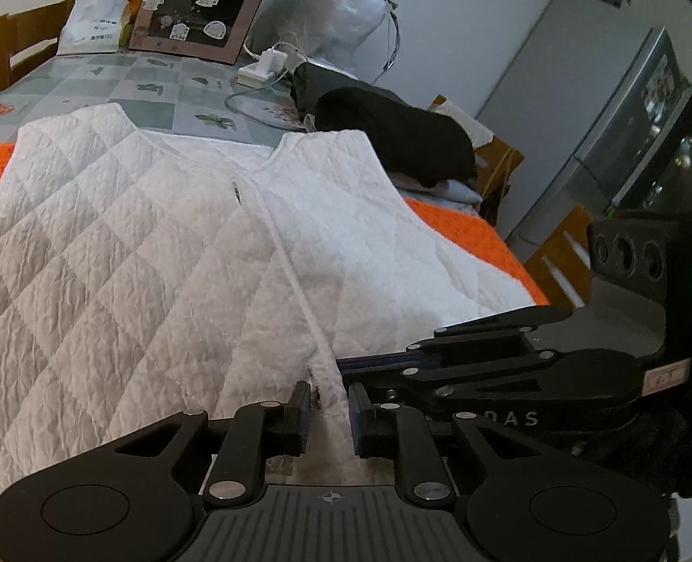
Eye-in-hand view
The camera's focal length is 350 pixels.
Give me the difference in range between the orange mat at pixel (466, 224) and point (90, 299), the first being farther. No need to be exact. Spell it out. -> thirty-seven centimetres
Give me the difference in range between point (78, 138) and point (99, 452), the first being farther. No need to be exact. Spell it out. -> fourteen centimetres
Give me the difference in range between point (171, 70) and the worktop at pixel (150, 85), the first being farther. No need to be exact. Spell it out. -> nine centimetres
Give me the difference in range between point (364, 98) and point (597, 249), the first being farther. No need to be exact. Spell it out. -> twenty-five centimetres
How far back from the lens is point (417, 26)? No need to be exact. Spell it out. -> ninety-three centimetres
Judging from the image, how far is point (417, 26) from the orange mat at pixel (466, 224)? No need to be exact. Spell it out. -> eighty-nine centimetres
